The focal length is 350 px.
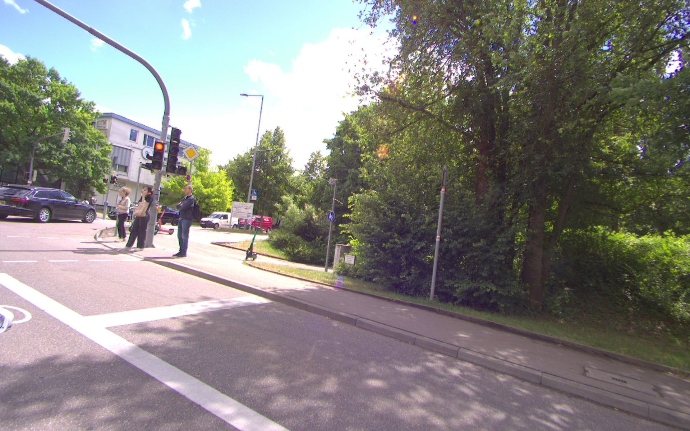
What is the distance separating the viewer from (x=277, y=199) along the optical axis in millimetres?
28349

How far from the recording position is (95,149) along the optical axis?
37.8 m

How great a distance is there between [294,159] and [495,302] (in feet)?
78.5

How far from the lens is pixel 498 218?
9.86 metres

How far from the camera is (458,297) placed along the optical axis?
333 inches

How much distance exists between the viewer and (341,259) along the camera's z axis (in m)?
15.9

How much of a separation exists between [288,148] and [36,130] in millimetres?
22776

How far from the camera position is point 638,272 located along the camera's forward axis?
10321 millimetres

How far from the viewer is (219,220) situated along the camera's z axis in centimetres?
3594

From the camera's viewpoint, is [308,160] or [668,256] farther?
[308,160]

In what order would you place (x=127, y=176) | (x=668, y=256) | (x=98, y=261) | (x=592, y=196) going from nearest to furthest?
(x=98, y=261)
(x=592, y=196)
(x=668, y=256)
(x=127, y=176)

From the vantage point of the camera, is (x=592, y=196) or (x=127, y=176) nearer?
(x=592, y=196)

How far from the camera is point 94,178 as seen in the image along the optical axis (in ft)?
107

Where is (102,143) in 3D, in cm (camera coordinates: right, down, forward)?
(-2413, -776, 3510)

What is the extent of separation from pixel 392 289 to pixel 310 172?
2819 cm

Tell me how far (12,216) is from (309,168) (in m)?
25.1

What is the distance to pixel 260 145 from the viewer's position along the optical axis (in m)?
27.4

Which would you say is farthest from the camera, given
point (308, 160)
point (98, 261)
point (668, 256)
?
point (308, 160)

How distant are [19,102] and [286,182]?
24.1 m

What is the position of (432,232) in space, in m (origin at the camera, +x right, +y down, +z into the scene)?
(2.10, 0.18, 8.65)

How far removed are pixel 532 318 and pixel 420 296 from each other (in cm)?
263

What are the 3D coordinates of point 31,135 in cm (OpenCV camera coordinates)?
(-2762, -758, 3109)
